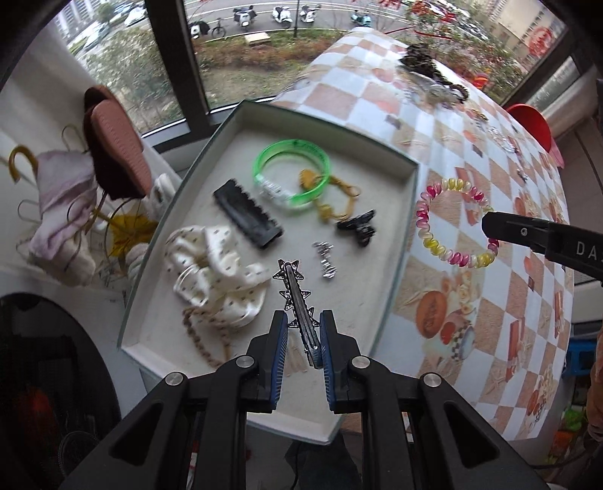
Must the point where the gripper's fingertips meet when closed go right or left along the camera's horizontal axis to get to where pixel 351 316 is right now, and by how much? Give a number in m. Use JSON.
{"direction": "right", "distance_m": 0.044}

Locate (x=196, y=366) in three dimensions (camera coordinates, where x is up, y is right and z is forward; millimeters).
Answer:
(-102, -101, 185)

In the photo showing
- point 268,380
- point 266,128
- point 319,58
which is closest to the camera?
point 268,380

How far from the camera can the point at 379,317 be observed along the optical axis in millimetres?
186

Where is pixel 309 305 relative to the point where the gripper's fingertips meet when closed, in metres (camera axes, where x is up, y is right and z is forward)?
(-0.008, 0.005, 0.075)

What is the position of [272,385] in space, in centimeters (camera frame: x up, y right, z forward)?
(-4.2, -1.0, 6.8)

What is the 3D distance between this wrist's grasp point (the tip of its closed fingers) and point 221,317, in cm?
7.4

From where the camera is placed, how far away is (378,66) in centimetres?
30.9

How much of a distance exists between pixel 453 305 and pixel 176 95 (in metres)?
0.81

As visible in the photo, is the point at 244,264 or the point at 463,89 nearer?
the point at 244,264

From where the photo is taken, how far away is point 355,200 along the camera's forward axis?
9.15 inches

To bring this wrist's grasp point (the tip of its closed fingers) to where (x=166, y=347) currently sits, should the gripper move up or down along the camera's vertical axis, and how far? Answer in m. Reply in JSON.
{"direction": "down", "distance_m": 0.053}

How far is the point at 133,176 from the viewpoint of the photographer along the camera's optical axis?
0.34m

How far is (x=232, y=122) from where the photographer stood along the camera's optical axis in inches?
8.46

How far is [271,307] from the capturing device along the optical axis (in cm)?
20.2

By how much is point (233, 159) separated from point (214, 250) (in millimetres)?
124

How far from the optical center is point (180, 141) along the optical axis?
680 millimetres

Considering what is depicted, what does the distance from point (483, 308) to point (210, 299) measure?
0.31 m

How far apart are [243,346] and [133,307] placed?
11.0 centimetres

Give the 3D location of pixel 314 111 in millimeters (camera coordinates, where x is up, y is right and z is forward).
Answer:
(190, 14, 259)

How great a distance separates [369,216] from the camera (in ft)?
0.71

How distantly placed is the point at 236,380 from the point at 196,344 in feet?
0.48

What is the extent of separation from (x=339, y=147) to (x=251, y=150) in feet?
0.32

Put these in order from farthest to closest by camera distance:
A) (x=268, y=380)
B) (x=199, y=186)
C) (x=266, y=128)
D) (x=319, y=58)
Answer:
(x=319, y=58), (x=266, y=128), (x=199, y=186), (x=268, y=380)

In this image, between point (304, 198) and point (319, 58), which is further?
point (319, 58)

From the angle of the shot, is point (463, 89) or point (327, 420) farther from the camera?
point (463, 89)

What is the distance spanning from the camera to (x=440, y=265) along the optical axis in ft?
0.77
